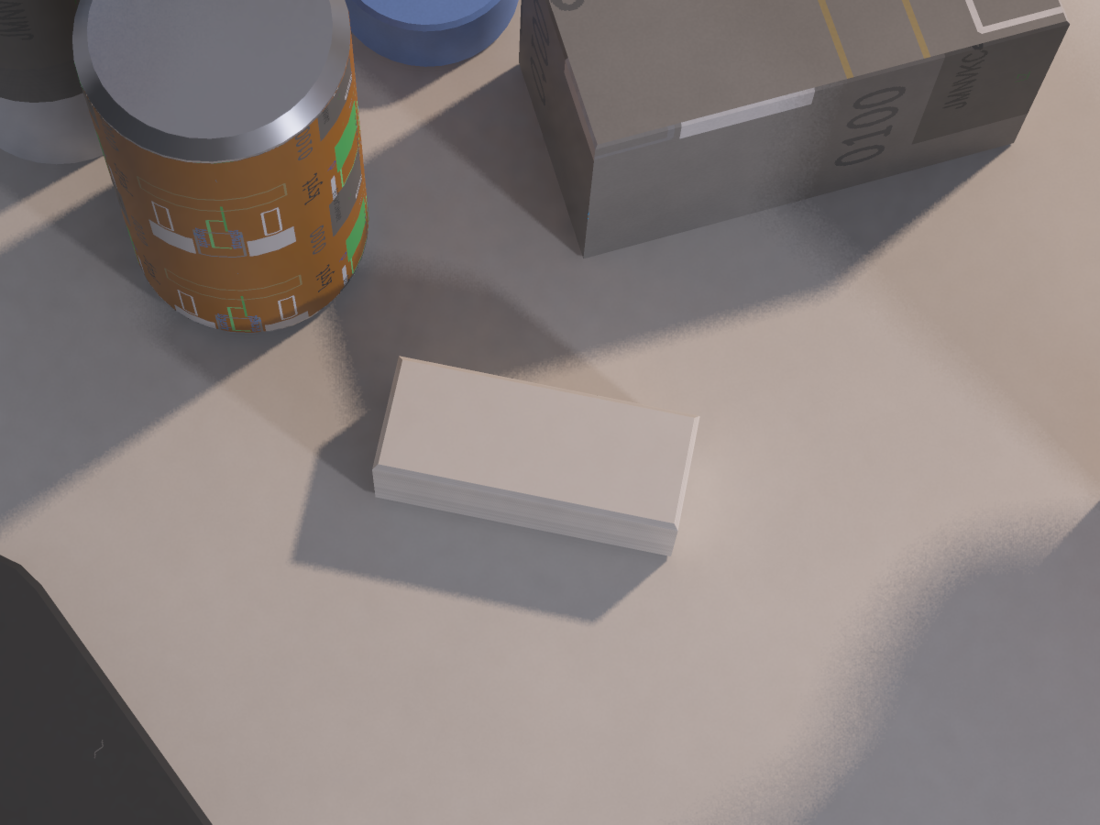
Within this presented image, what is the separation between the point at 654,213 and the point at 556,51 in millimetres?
59

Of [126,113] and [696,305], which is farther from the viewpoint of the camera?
[696,305]

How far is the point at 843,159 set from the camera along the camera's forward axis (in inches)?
27.86

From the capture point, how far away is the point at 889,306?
0.72m

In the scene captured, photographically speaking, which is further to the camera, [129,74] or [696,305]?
[696,305]

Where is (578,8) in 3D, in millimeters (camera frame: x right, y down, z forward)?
(7, -105, 663)

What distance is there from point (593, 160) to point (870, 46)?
0.08 metres

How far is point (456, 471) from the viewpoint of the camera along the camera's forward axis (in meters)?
0.67

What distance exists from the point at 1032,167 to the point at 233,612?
0.853 feet

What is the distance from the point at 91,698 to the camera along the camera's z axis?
0.67 metres

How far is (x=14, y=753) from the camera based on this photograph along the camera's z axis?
661 millimetres

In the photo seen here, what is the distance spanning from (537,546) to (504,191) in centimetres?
10.5

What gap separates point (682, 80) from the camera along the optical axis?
65.7 centimetres

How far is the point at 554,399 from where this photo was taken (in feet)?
2.22

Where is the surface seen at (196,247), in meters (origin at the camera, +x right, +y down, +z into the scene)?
(-0.090, -0.042, 0.650)

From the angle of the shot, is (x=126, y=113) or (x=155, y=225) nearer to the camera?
(x=126, y=113)

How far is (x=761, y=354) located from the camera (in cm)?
71.3

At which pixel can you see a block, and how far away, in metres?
(534, 456), 0.672 metres
